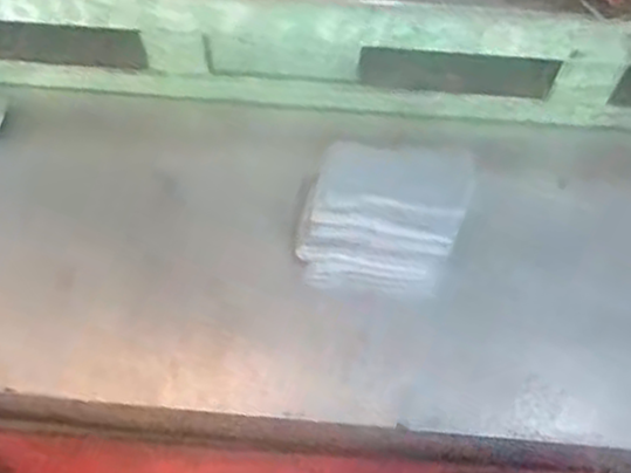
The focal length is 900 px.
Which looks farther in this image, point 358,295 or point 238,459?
point 238,459

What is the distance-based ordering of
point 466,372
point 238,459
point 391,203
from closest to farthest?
point 391,203
point 466,372
point 238,459

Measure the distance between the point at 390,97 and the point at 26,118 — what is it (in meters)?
0.25

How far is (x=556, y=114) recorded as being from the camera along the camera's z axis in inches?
24.01

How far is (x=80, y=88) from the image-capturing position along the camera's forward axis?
62.7 cm

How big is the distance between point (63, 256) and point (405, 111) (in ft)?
0.83

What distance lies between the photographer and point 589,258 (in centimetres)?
59.6

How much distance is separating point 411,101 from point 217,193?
14.6 cm

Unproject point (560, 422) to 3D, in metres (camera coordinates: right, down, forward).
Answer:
(0.155, 0.118, 0.576)

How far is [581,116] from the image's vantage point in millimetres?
614

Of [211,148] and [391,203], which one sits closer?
[391,203]

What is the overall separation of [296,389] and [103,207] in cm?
18.3

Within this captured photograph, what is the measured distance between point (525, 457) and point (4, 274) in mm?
380

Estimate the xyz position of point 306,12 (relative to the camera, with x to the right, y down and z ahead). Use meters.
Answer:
(-0.006, -0.136, 0.542)

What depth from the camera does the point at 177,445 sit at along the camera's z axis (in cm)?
64.7

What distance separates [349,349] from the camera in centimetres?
56.7

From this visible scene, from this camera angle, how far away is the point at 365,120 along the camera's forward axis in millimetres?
624

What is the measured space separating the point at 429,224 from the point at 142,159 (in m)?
0.21

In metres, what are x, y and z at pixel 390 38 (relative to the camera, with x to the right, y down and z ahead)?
(0.046, -0.122, 0.551)

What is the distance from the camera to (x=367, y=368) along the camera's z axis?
564 millimetres

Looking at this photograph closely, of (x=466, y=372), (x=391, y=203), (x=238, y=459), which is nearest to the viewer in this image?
(x=391, y=203)

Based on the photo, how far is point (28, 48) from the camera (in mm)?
629

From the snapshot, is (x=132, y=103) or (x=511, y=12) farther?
(x=132, y=103)
